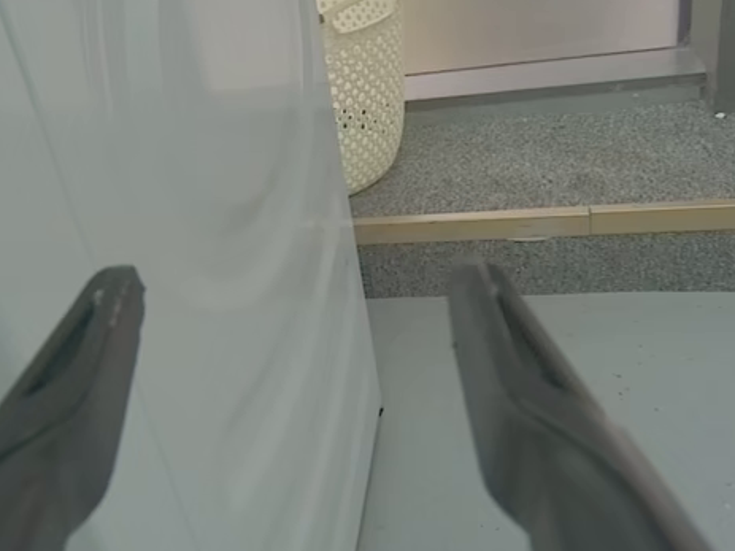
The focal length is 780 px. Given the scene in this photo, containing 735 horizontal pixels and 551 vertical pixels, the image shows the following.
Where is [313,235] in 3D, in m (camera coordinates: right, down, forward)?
(-0.041, -0.030, 0.582)

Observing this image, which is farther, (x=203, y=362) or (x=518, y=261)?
(x=518, y=261)

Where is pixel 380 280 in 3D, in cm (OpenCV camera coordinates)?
(1.4, 0.5, 102.0)

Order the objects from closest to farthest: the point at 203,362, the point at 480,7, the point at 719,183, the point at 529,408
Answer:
the point at 529,408, the point at 203,362, the point at 719,183, the point at 480,7

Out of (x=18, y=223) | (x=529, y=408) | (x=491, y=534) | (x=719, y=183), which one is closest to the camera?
(x=529, y=408)

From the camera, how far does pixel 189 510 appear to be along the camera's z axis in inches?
14.45

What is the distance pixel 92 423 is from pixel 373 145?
910mm

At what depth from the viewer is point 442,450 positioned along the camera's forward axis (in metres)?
0.816

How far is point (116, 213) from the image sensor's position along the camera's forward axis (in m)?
0.297

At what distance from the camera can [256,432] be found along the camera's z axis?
455 mm

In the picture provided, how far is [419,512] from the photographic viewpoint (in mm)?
757

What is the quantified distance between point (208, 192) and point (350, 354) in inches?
13.67

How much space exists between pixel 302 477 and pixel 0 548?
1.593ft

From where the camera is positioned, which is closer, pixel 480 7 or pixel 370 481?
pixel 370 481

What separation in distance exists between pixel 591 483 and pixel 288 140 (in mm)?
456

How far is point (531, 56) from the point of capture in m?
1.193

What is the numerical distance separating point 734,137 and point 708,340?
0.951ft

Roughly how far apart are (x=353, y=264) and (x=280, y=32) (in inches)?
11.16

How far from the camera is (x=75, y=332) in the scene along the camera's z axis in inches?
3.81

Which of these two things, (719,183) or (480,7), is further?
(480,7)

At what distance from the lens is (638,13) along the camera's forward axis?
1.135m

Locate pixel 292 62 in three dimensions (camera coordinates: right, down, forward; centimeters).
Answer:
(-5.3, -14.9, 53.5)

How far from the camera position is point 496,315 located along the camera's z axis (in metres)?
0.101
